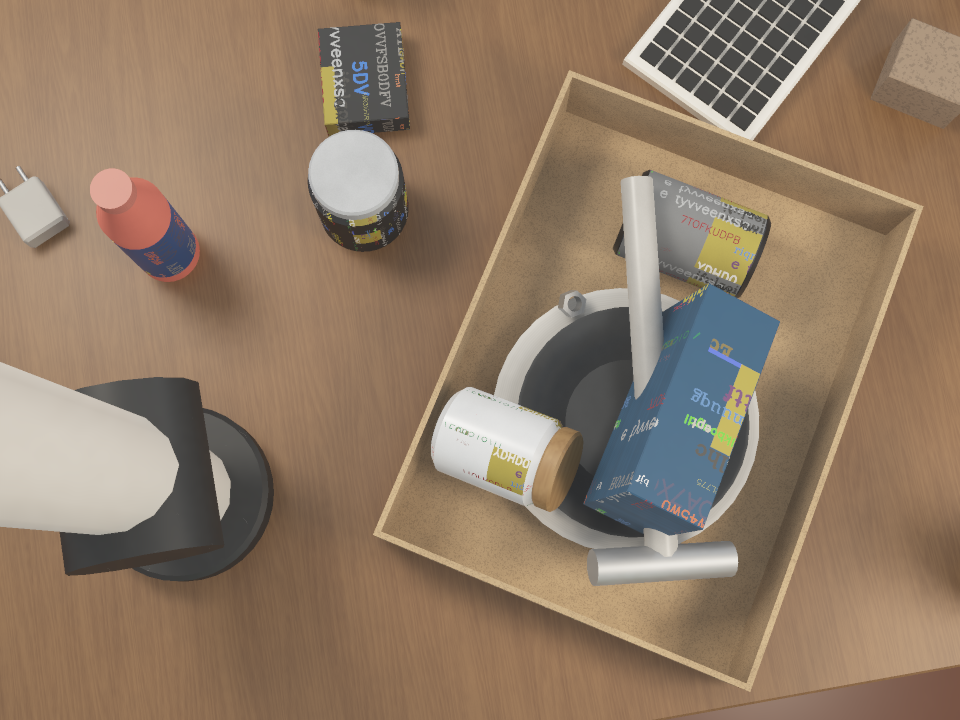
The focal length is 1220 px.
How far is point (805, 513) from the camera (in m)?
0.92
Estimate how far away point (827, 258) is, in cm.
102.4
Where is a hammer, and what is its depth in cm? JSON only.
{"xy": [645, 360], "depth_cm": 91.6}
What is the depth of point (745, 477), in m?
0.97
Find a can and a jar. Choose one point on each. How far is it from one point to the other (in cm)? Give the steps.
Can: pixel (704, 236), depth ≈ 95.1 cm
Jar: pixel (506, 449), depth ≈ 89.6 cm
Offset across the image ≈ 22.5 cm
Depth offset = 95.1 - 89.6 = 5.5 cm
Total distance = √(offset across the image² + depth offset²) = √(22.5² + 5.5²) = 23.2 cm
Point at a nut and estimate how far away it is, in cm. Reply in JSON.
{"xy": [579, 303], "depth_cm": 98.9}
